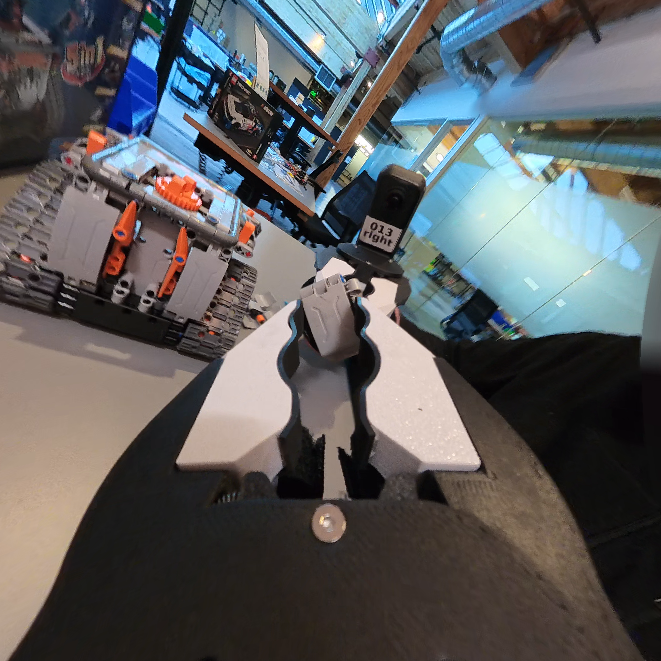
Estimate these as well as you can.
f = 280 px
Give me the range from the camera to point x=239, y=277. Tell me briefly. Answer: Close to 0.24m.
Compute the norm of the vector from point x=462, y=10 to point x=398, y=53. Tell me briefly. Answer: ~1.64m
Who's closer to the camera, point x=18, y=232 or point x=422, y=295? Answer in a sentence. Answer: Point x=18, y=232 is nearer the lens.
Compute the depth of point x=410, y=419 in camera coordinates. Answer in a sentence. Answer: The camera is 0.07m from point x=410, y=419.
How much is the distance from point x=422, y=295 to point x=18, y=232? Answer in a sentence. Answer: That's roughly 4.65m.
